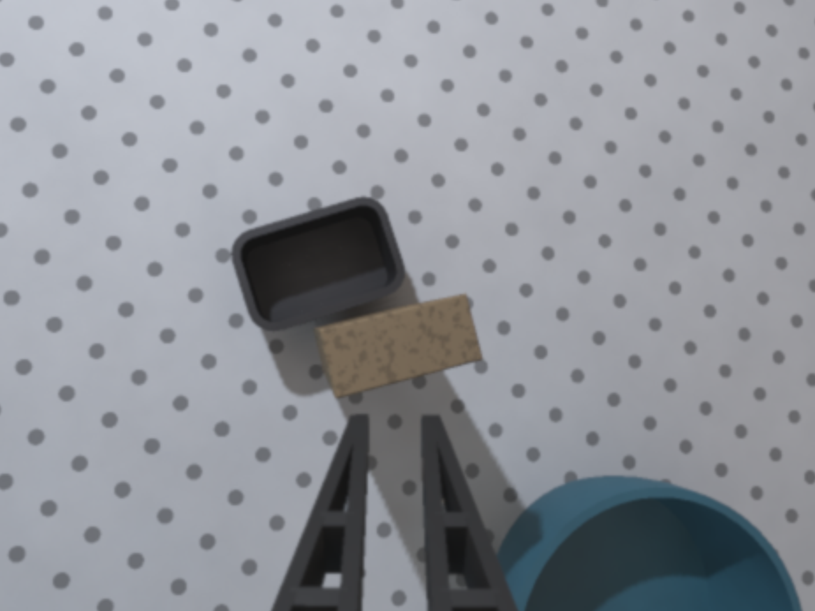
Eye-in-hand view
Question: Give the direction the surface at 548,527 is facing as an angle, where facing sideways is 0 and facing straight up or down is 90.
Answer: Around 2 deg

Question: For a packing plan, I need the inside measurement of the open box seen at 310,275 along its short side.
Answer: Around 45 mm

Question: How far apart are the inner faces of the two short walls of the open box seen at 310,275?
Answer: Around 75 mm

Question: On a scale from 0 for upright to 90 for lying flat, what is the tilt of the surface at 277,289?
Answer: Around 90 deg

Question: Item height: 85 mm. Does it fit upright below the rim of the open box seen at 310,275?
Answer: No

